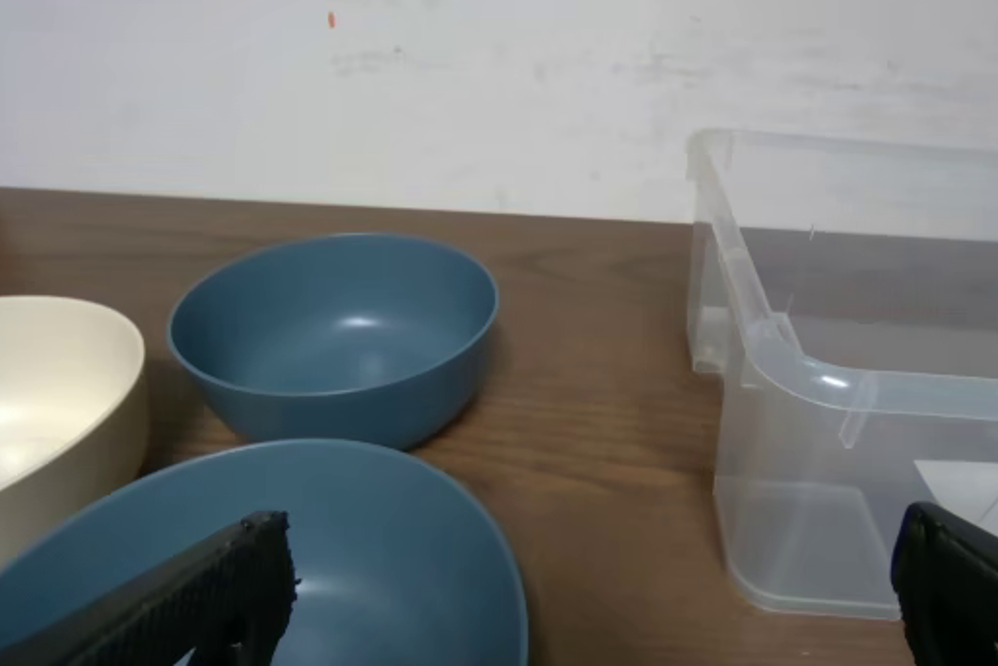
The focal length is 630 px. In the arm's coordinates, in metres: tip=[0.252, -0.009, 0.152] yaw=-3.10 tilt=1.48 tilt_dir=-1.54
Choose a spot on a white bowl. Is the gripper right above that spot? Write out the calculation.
White bowl: at (53, 424)
Spot straight below the gripper: below the picture
Error right in the picture ≈ -0.267 m
Error up in the picture ≈ 0.190 m
Picture right, in the arm's axes = (cos(yaw), sin(yaw)) = (cos(-3.10), sin(-3.10)) = (-0.999, -0.042)
Picture up, in the arm's axes = (-sin(yaw), cos(yaw)) = (0.042, -0.999)
Move = error right × picture right + error up × picture up = -0.267 × (-0.999, -0.042) + 0.190 × (0.042, -0.999) = (0.275, -0.179) m
Target = tip + move = (0.252, -0.009) + (0.275, -0.179) = (0.527, -0.188) m
Length of the move = √(0.275² + (-0.179)²) = 0.328 m
Lined up (within 0.02 m)? 0.328 ≥ 0.02, so no
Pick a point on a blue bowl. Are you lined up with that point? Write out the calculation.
Blue bowl: at (329, 336)
Spot straight below the gripper: below the picture
Error right in the picture ≈ -0.147 m
Error up in the picture ≈ 0.271 m
Picture right, in the arm's axes = (cos(yaw), sin(yaw)) = (cos(-3.10), sin(-3.10)) = (-0.999, -0.042)
Picture up, in the arm's axes = (-sin(yaw), cos(yaw)) = (0.042, -0.999)
Move = error right × picture right + error up × picture up = -0.147 × (-0.999, -0.042) + 0.271 × (0.042, -0.999) = (0.158, -0.265) m
Target = tip + move = (0.252, -0.009) + (0.158, -0.265) = (0.410, -0.274) m
Length of the move = √(0.158² + (-0.265)²) = 0.309 m
Lined up (within 0.02 m)? 0.309 ≥ 0.02, so no
